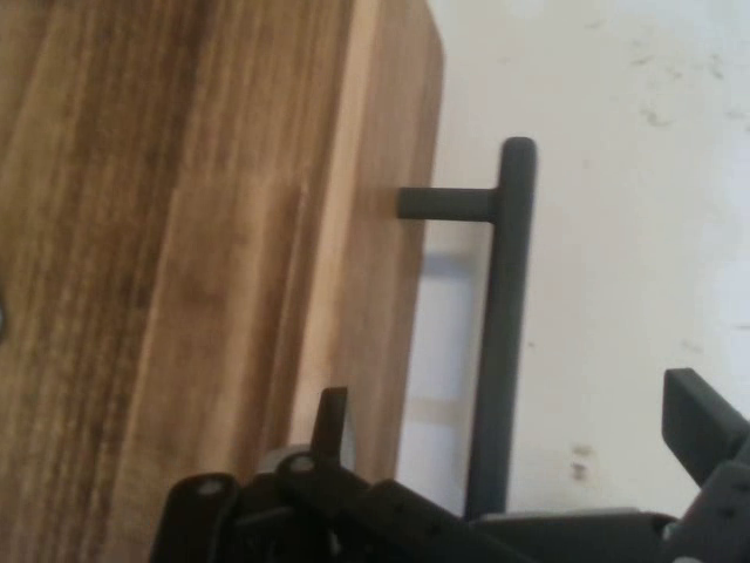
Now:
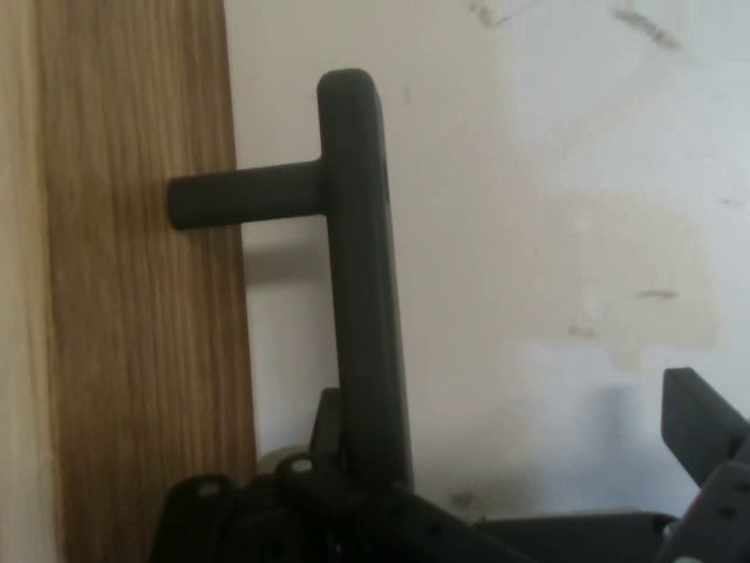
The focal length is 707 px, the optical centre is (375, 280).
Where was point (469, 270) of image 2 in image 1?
[614, 289]
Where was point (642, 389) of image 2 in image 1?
[733, 394]
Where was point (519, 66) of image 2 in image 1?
[674, 153]
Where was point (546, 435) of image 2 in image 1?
[654, 415]
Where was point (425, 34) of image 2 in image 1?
[608, 123]
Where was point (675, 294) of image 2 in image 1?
out of view
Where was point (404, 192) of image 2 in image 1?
[575, 228]
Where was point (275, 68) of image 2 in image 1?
[496, 132]
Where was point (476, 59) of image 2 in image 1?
[643, 144]
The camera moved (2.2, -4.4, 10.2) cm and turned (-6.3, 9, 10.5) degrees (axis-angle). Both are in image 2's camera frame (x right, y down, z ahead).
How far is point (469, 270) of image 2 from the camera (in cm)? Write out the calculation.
In image 1: (614, 289)
Lens distortion: small
With the camera's turn undone = (614, 289) rotated by (6.3, -9, -10.5) degrees = (488, 180)
Parallax in y = 180 - 270 = -90 px
Pixels from centre = 180 - 280 = -100 px
Depth = (focal length × move down - pixels from centre × move ahead) / parallax = (707 × (-4.4) - (-100) × 10.2) / (-90) = (-3110.8 - (-1020)) / (-90) = -2090.8 / (-90) = 23.2 cm
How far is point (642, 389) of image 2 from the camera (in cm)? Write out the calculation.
In image 1: (733, 394)
Lens distortion: small
With the camera's turn undone = (733, 394) rotated by (6.3, -9, -10.5) degrees = (608, 258)
Parallax in y = 258 - 389 = -131 px
Pixels from centre = 258 - 280 = -22 px
Depth = (focal length × move down - pixels from centre × move ahead) / parallax = (707 × (-4.4) - (-22) × 10.2) / (-131) = (-3110.8 - (-224.4)) / (-131) = -2886.4 / (-131) = 22.0 cm
